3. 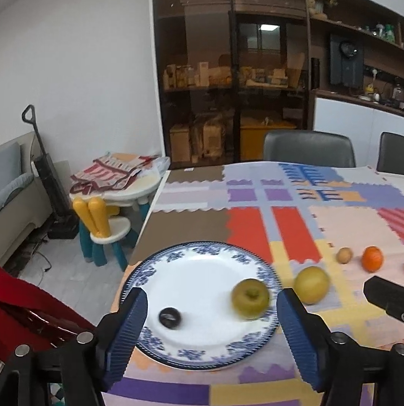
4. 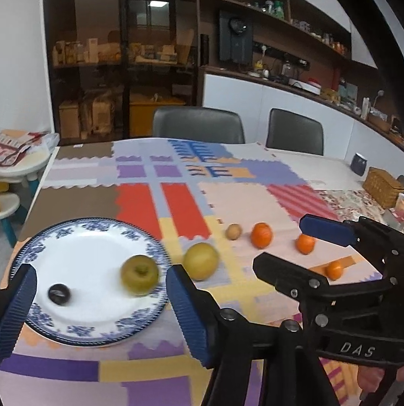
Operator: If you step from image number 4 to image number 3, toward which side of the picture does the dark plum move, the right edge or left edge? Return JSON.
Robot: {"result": "right edge"}
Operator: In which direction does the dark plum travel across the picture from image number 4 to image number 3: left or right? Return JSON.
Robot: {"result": "right"}
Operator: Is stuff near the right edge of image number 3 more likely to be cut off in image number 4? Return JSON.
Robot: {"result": "no"}
